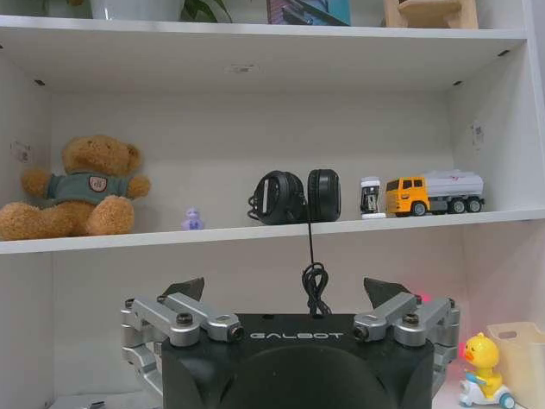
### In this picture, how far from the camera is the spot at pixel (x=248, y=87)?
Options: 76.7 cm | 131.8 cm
76.7 cm

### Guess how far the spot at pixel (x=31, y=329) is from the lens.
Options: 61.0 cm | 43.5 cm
61.0 cm

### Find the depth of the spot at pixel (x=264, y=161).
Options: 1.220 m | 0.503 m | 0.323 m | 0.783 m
0.783 m

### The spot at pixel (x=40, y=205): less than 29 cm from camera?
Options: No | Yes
No

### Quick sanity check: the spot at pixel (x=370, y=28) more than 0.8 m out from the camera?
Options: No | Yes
No

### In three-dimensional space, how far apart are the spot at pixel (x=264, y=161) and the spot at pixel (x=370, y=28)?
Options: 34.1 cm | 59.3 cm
34.1 cm

